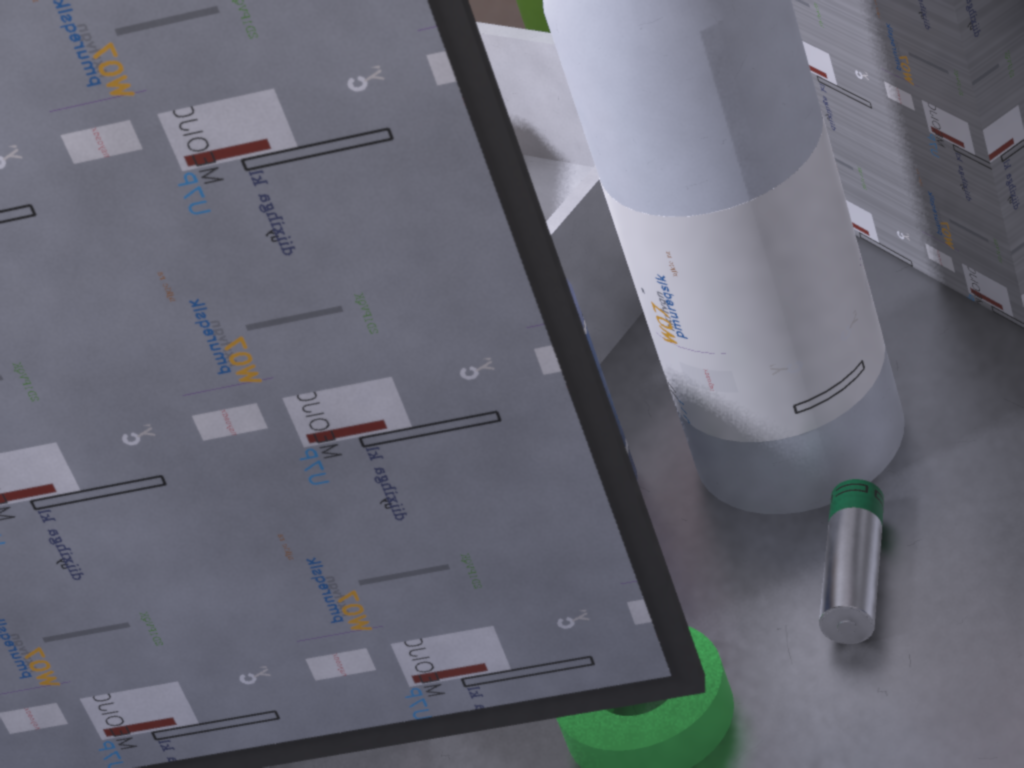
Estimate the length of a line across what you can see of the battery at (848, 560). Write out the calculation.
Actual size: about 2.1 cm
Edges: (825, 559), (878, 563)
Size in pixels = sqrt((878 - 825)^2 + (563 - 559)^2) = 53 px
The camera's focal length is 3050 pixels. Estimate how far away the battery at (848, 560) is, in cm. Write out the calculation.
Distance = focal length * actual size / size in pixels = 3050 * 2.1 / 53 = 120.8 cm
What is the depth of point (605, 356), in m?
1.334
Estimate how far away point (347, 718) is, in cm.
102.4
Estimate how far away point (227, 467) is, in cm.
95.3
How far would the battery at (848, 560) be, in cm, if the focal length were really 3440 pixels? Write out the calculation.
Distance = focal length * actual size / size in pixels = 3440 * 2.1 / 53 = 136.3 cm
